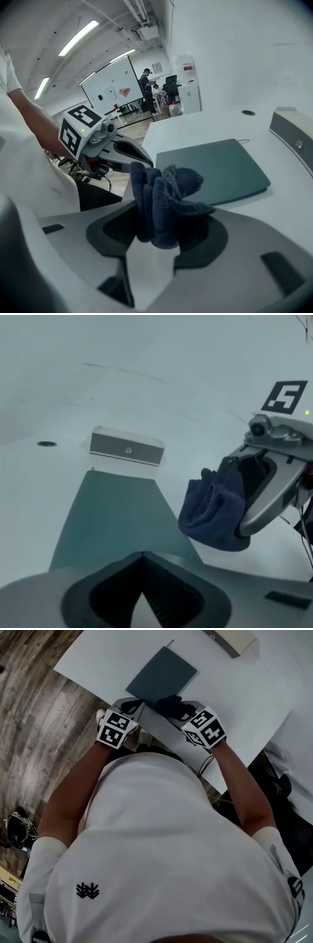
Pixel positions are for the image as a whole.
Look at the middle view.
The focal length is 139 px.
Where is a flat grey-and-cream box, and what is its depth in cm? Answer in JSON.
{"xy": [125, 447], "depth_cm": 44.4}
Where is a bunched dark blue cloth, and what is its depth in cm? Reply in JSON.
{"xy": [214, 514], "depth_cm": 10.9}
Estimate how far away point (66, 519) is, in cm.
15.5
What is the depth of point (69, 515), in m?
0.16
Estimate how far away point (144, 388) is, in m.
0.51
